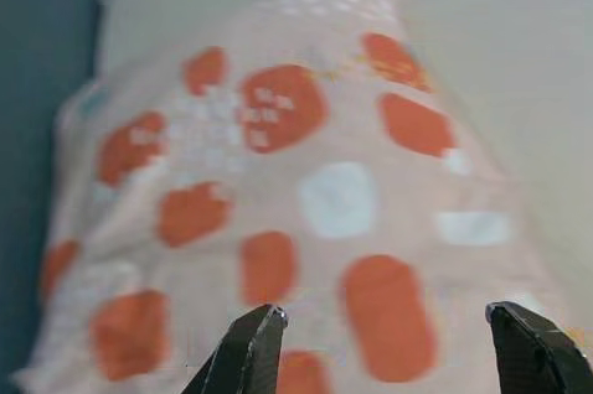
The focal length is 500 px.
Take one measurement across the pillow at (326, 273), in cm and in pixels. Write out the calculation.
Physical size ≈ 34.5 cm
Edges: (44, 273), (548, 273)
Size in the image = 548 - 44 = 504 px
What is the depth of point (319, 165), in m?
0.320
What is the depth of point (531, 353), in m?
0.089
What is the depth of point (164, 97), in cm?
39.6
